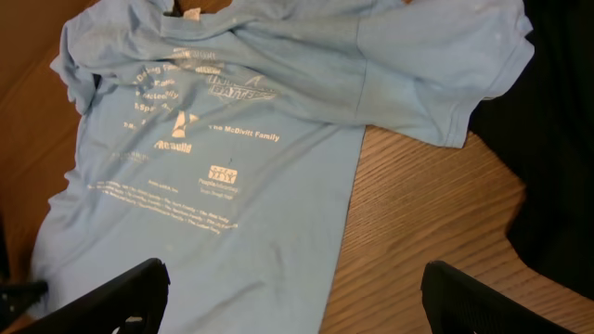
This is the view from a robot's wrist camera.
In which lateral direction, left or right, does the white tag at column 192, row 13 sit relative to the gripper? Left
In which lateral direction, left or right, does the light blue T-shirt at column 227, row 100 sit relative to the gripper? Left
What's the range from the camera to the light blue T-shirt at column 227, row 100? No need to be exact. 40 centimetres
Along the tool's pointing axis, how far past the tip is the white tag at column 192, row 13? No need to be exact. 40 centimetres
